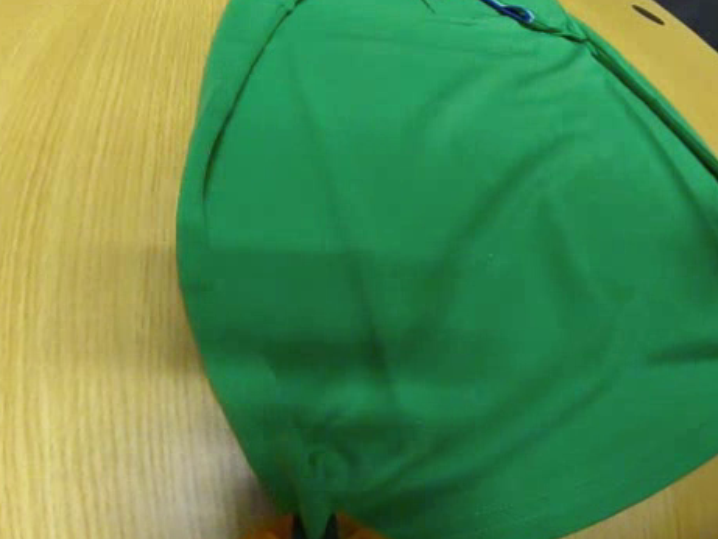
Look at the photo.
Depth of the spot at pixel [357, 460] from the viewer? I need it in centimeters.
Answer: 13.5 centimetres.
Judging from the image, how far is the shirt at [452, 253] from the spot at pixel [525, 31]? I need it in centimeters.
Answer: 27.2 centimetres.
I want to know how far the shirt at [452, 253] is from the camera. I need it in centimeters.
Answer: 18.4 centimetres.
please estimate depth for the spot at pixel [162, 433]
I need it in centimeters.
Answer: 12.8 centimetres.
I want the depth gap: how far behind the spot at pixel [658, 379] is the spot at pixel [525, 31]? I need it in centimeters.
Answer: 16.0 centimetres.
